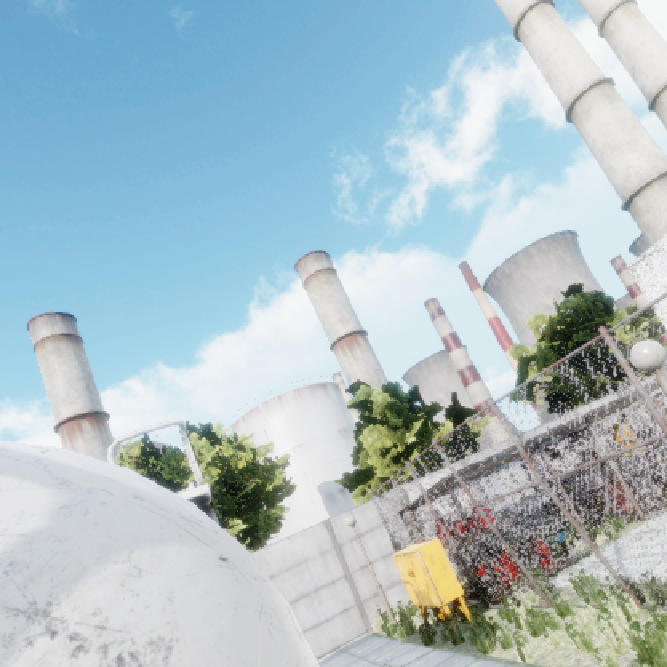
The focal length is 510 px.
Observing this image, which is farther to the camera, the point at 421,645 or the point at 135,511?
the point at 421,645

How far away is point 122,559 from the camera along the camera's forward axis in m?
1.73

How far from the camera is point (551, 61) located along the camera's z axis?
1139 inches

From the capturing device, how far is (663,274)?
755 inches

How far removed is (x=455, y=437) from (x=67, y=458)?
64.0ft

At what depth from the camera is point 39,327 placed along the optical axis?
65.0 metres

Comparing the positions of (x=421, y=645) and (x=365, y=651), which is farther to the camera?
(x=365, y=651)

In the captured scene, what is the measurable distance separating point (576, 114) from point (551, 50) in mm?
3891

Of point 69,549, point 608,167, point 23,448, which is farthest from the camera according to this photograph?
point 608,167

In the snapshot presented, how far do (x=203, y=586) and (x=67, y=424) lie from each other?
218 feet

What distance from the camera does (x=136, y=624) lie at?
1.56 metres

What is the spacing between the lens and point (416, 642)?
1164 cm

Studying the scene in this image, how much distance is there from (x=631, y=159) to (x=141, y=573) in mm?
30198

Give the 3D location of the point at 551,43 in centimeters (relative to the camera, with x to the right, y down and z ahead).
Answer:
(1192, -1545, 2891)

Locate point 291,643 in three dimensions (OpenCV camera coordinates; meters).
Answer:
(-0.17, 1.28, 1.98)

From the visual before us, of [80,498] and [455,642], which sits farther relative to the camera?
[455,642]

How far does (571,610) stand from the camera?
7.88m

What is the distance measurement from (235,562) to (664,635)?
6.82 metres

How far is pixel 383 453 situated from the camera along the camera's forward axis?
19.5 meters

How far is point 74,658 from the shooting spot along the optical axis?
140cm

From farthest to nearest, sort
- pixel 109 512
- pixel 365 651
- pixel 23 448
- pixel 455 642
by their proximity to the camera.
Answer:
pixel 365 651 > pixel 455 642 > pixel 23 448 > pixel 109 512

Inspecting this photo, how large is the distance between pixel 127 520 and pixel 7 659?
1.99 ft

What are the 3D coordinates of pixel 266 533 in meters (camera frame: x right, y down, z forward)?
(-2.59, 7.93, 19.49)
